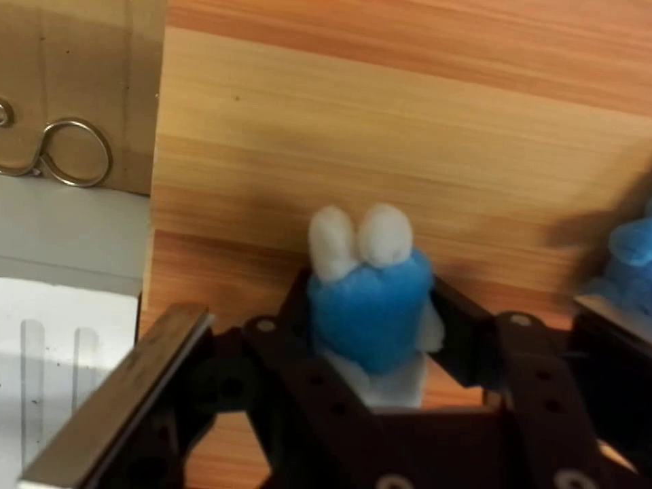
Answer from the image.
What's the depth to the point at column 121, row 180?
24.7 cm
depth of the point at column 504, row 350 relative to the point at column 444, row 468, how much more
2.4 cm
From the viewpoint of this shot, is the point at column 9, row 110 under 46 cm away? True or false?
true
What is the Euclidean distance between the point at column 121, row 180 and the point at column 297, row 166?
13.6 cm
